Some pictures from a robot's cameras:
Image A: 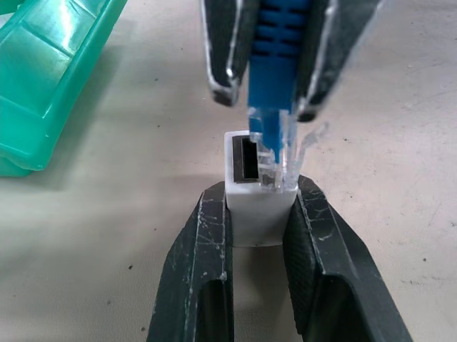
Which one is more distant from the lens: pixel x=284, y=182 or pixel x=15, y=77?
pixel x=15, y=77

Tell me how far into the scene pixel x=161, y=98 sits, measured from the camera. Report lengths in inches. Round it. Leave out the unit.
5

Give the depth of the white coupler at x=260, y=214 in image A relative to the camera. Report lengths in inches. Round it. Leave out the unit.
3

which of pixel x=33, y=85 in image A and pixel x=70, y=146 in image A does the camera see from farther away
pixel x=70, y=146 in image A

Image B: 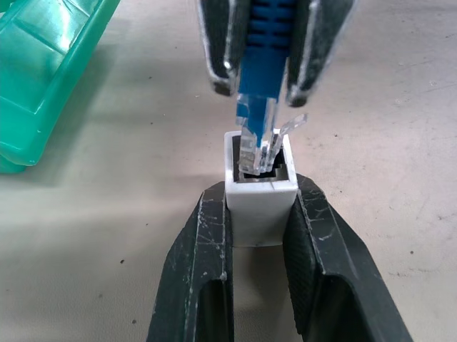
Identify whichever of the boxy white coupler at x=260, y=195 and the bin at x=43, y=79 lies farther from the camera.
bin

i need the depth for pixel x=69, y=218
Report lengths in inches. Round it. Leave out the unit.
4

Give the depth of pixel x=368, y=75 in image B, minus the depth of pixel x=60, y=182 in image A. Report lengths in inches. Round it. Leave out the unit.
1

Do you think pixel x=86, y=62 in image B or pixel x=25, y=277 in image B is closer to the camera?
pixel x=25, y=277 in image B

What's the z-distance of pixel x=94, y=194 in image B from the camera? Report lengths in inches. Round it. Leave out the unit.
4

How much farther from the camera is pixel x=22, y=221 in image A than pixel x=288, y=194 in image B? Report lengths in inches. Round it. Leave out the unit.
1

